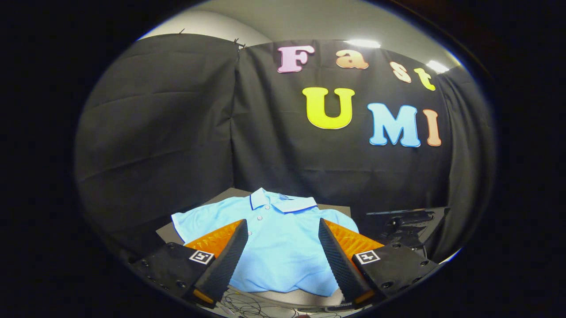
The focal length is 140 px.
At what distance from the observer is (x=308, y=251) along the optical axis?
17.6 centimetres

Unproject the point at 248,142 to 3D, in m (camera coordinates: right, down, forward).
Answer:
(-0.257, -0.169, 0.916)

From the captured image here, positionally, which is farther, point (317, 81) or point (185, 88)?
point (317, 81)

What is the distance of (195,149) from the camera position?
2.345 feet

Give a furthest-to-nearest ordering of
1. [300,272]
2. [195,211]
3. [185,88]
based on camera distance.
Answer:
[185,88], [195,211], [300,272]

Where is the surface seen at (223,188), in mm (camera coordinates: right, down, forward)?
(-433, 178, 897)

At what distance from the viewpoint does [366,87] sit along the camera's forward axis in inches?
27.47

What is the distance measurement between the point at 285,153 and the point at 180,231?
2.595 ft

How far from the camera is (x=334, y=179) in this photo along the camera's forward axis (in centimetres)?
87.6

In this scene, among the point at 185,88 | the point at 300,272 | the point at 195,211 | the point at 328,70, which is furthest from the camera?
the point at 328,70

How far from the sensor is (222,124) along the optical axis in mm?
825

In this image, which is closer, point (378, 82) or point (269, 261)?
point (269, 261)

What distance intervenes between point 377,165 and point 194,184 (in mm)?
1121

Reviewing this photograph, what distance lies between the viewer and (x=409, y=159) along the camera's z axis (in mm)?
672

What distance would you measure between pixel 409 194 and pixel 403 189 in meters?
0.083

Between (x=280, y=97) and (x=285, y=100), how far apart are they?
41 millimetres

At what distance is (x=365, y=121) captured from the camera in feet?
2.483

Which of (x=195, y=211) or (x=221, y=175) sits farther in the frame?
(x=221, y=175)

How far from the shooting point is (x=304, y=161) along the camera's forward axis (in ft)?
2.999

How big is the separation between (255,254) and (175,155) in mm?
747

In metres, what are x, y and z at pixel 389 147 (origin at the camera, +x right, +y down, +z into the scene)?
(0.621, -0.124, 0.720)

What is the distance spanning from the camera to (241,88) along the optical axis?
32.21 inches

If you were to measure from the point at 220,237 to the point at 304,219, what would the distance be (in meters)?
0.189
